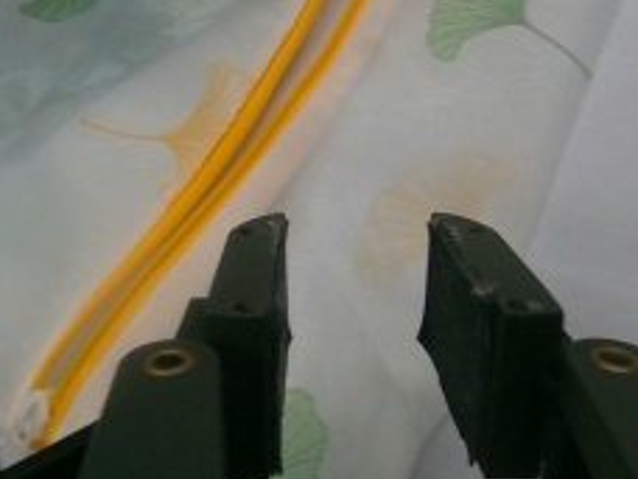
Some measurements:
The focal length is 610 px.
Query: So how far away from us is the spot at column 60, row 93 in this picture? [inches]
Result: Close to 8.6 in.
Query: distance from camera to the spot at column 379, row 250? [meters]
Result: 0.164 m from the camera.
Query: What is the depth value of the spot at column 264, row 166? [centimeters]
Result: Looks like 18.6 cm.
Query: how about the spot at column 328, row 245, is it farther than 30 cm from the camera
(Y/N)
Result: N
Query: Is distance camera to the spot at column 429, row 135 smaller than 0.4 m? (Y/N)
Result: Y
